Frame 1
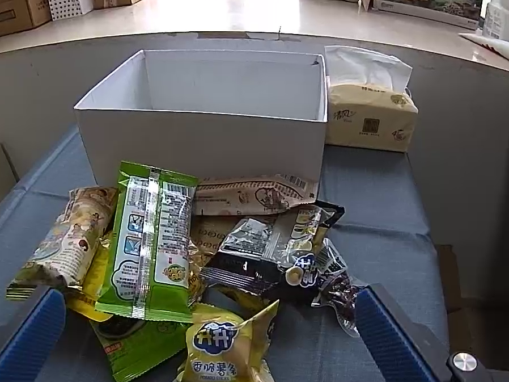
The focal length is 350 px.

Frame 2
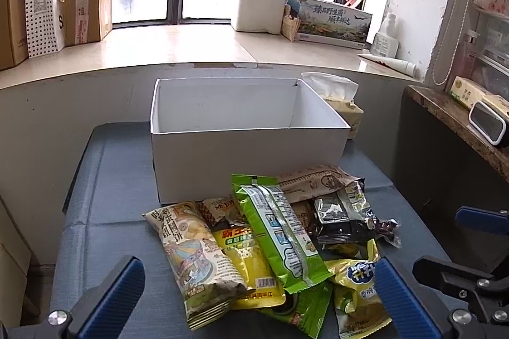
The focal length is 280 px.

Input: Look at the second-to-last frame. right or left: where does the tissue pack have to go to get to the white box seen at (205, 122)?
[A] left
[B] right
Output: A
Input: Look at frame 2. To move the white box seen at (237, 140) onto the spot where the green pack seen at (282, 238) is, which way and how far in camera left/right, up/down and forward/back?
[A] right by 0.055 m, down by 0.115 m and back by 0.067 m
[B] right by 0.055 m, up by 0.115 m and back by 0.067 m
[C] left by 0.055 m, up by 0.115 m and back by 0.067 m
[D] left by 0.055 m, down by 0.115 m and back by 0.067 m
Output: A
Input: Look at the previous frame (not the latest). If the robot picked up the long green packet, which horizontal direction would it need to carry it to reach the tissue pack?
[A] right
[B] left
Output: A
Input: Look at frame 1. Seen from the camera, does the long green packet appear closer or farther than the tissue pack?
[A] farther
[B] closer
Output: B
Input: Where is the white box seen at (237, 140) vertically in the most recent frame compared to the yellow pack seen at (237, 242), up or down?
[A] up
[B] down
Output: A
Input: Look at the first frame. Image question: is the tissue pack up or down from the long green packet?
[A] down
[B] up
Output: B
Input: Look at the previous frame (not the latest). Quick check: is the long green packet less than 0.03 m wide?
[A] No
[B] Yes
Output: A
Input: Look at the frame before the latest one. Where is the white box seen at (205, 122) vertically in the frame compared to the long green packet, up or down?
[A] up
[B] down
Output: A
